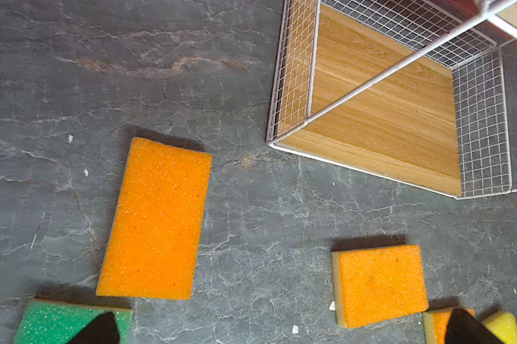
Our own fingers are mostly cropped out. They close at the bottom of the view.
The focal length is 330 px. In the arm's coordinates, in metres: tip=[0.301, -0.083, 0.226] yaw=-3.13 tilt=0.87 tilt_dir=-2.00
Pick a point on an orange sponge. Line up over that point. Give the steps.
Orange sponge: pixel (149, 264)
Going straight down, the gripper lands at: (164, 281)
Gap right in the image ≈ -0.012 m
Gap up in the image ≈ 0.012 m
Image right, in the arm's axes = (cos(yaw), sin(yaw)) = (cos(-3.13), sin(-3.13)) = (-1.000, -0.012)
Image up, in the arm's axes = (-sin(yaw), cos(yaw)) = (0.012, -1.000)
Move = gap right × image right + gap up × image up = -0.012 × (-1.000, -0.012) + 0.012 × (0.012, -1.000) = (0.012, -0.012) m
New position = tip + move = (0.301, -0.083) + (0.012, -0.012) = (0.313, -0.095) m
Length of the move = √(0.012² + (-0.012)²) = 0.017 m
Already lined up (within 0.02 m)? 0.017 < 0.02, so yes
